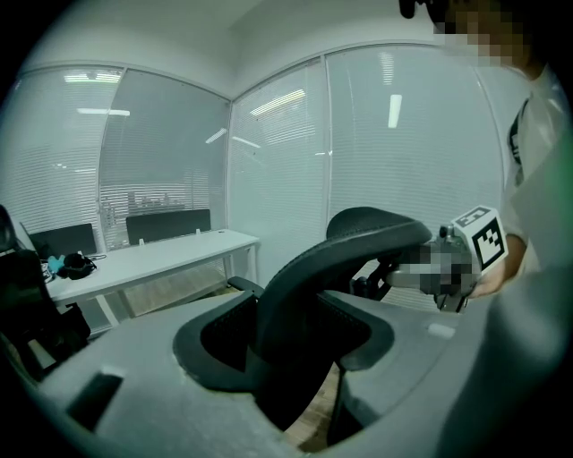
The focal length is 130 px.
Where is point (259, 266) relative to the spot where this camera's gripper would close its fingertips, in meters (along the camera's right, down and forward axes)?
(-0.297, 0.363, 1.239)

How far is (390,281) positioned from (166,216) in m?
1.50

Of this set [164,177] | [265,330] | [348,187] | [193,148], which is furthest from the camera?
[193,148]

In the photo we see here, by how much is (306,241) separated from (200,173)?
4.144 ft

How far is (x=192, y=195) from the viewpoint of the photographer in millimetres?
1189

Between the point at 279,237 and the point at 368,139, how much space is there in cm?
98.5

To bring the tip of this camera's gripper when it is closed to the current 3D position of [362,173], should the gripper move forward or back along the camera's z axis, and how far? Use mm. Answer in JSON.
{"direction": "forward", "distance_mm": 648}

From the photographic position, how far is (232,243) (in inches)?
42.49

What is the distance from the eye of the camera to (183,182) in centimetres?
109.7

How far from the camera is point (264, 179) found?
1.16 metres

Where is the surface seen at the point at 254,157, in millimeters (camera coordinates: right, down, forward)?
(-308, -649, 1188)

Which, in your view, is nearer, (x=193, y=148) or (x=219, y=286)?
(x=193, y=148)

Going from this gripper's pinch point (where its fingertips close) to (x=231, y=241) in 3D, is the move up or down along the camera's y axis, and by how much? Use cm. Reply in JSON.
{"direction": "down", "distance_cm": 8.6}

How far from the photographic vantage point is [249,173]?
1249 millimetres

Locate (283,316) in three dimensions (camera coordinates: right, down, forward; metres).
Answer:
(-0.003, 0.063, 0.084)

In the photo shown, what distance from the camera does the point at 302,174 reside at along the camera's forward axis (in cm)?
96.8

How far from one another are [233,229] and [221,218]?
205mm

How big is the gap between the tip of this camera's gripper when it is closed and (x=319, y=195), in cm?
88.5

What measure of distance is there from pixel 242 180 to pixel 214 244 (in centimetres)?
70.3

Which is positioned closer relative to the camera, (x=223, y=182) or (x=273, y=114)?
(x=273, y=114)

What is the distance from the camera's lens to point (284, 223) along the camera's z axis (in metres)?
1.11

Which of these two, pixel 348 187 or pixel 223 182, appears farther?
pixel 223 182

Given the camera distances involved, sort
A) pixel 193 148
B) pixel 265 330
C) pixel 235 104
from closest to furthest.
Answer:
pixel 265 330 < pixel 193 148 < pixel 235 104

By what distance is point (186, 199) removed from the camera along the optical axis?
3.774 ft

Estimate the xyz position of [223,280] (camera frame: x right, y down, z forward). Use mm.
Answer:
(-857, 736, 1649)

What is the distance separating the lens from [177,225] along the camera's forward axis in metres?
1.08

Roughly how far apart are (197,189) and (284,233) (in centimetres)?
101.3
